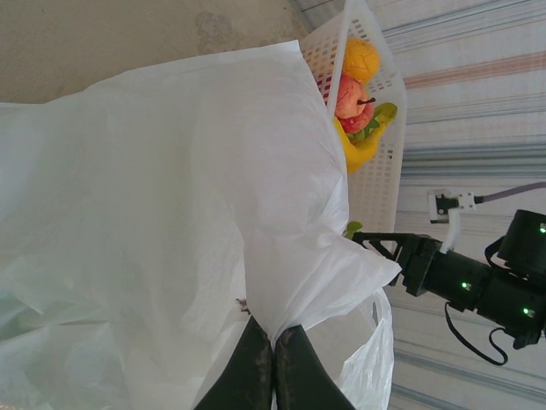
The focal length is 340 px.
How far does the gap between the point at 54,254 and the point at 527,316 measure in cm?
43.0

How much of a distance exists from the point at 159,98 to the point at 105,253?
140 millimetres

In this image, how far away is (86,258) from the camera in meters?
0.246

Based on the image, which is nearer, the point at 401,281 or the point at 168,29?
the point at 168,29

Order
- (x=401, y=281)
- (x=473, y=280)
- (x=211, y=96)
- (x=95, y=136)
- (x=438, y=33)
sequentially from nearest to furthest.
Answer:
(x=95, y=136) → (x=211, y=96) → (x=473, y=280) → (x=438, y=33) → (x=401, y=281)

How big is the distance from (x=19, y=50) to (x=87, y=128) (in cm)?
6.3

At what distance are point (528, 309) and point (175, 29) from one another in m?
0.447

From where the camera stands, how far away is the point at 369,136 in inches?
20.61

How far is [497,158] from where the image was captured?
796 millimetres

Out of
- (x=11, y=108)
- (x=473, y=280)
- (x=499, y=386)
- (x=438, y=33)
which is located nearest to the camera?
(x=11, y=108)

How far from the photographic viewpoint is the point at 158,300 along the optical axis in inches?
10.95

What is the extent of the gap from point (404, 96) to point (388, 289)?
1.574 ft

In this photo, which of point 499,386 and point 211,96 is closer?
point 211,96

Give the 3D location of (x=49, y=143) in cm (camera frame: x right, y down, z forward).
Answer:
(-15.8, -4.3, 23.7)

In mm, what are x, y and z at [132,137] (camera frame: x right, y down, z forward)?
(-117, -56, 281)

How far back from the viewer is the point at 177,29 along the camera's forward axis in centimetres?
32.6

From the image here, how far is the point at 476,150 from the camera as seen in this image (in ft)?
2.655

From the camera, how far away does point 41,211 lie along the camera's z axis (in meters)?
0.231

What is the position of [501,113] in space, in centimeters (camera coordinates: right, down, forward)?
(45.3, -18.0, 67.6)

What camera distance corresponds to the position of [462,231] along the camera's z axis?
0.804 meters

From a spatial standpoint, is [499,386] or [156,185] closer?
[156,185]

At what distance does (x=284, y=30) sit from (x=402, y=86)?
0.226 meters

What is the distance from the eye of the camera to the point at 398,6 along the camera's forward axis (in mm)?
502
